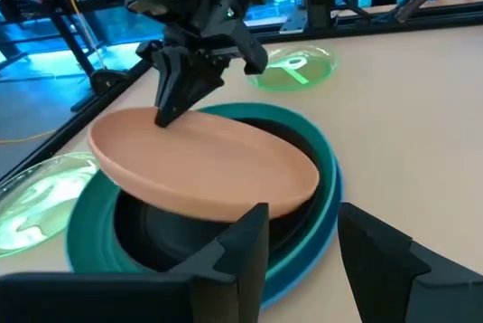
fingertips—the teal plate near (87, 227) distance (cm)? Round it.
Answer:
about 25 cm
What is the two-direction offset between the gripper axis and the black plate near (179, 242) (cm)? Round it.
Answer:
left by 9 cm, then down by 9 cm
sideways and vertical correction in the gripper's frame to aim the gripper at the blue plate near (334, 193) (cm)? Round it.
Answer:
right by 4 cm, then down by 5 cm
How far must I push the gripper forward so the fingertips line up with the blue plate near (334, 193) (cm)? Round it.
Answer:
about 12 cm
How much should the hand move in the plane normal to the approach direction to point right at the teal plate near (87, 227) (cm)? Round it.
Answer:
left by 19 cm, then down by 9 cm
